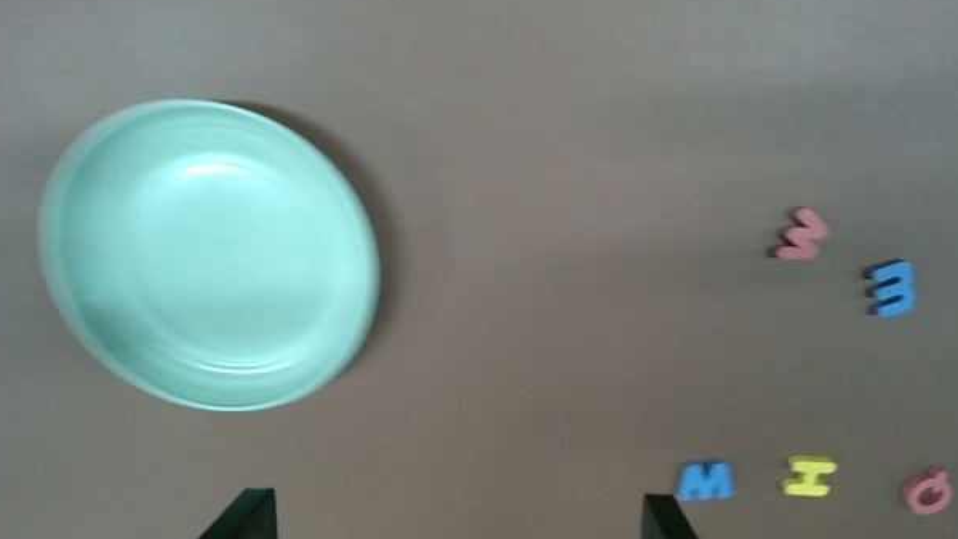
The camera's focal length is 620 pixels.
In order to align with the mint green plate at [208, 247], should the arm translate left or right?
Left.

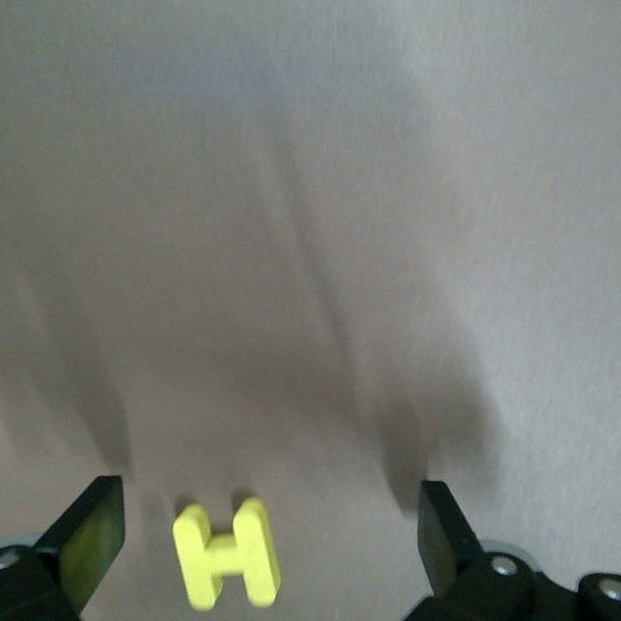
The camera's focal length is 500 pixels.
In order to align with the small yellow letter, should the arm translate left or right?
Left.

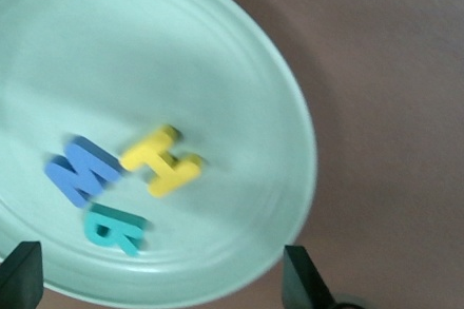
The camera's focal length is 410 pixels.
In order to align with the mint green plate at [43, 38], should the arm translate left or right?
Left.

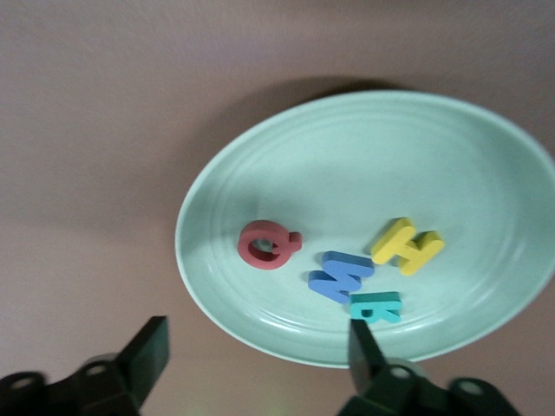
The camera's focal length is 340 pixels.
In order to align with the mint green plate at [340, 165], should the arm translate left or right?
Right.

